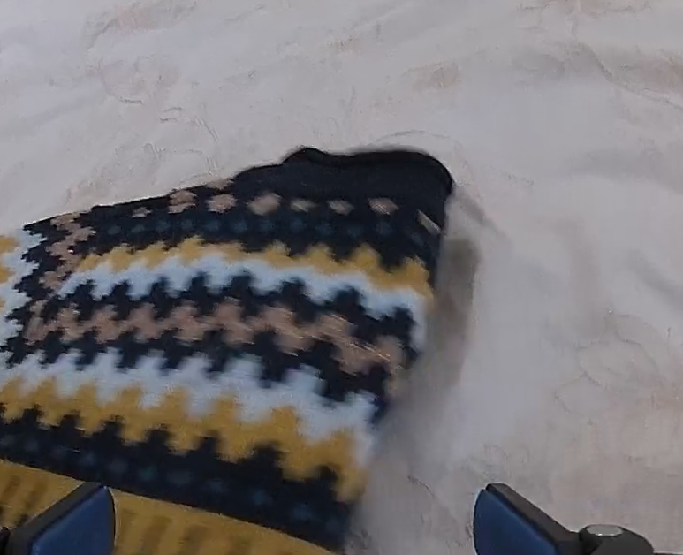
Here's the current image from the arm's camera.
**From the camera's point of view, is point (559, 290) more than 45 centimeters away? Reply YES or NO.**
NO

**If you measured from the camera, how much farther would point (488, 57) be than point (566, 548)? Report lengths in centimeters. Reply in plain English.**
The front-to-back separation from point (566, 548) back to point (488, 57) is 23.0 centimeters.

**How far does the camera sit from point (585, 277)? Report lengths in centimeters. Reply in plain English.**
The distance from the camera to point (585, 277) is 23.8 centimeters.

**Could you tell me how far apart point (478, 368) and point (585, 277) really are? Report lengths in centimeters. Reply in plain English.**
The straight-line distance between point (478, 368) and point (585, 277) is 5.7 centimeters.

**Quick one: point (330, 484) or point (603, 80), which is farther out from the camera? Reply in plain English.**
Comparing point (603, 80) with point (330, 484), the object at greater depth is point (603, 80).

